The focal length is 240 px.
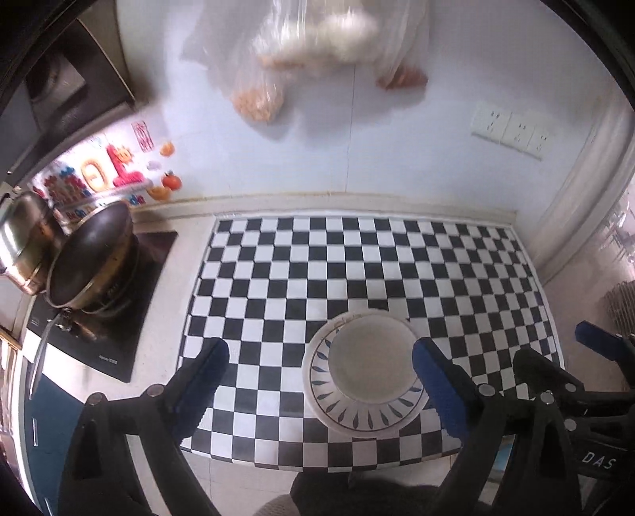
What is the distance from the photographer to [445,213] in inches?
23.63

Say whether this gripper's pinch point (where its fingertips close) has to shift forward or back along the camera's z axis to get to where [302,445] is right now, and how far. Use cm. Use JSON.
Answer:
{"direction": "forward", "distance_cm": 18.2}

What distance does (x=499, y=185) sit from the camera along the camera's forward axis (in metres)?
0.52

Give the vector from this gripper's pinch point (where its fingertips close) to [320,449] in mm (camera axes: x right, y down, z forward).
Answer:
(1, 243, 178)

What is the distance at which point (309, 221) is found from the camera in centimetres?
58.0

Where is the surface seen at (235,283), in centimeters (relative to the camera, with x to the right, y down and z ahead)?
(-17.3, 2.4, 48.0)

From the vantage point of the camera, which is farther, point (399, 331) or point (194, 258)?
point (194, 258)

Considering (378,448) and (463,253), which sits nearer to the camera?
(378,448)

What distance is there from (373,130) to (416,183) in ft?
0.61

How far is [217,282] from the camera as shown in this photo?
0.48 m

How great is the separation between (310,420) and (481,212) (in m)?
0.69

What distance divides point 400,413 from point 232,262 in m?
0.44

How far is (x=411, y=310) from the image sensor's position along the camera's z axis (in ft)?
1.45

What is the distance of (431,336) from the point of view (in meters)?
0.41

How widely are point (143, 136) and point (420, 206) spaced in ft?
2.48

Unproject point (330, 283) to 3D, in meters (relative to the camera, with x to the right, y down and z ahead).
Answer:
(0.019, 0.024, 0.478)

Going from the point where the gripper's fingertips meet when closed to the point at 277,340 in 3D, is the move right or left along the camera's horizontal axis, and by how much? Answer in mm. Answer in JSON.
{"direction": "left", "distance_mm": 75}

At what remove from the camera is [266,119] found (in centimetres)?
41.4

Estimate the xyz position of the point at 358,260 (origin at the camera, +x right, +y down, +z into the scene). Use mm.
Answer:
(81, -23, 510)

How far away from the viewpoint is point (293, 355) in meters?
0.40

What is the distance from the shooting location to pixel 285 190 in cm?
59.8

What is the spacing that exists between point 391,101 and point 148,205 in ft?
2.45

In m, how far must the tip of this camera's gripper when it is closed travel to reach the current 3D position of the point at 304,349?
0.29

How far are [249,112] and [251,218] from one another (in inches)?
10.61

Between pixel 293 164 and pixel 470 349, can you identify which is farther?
pixel 293 164
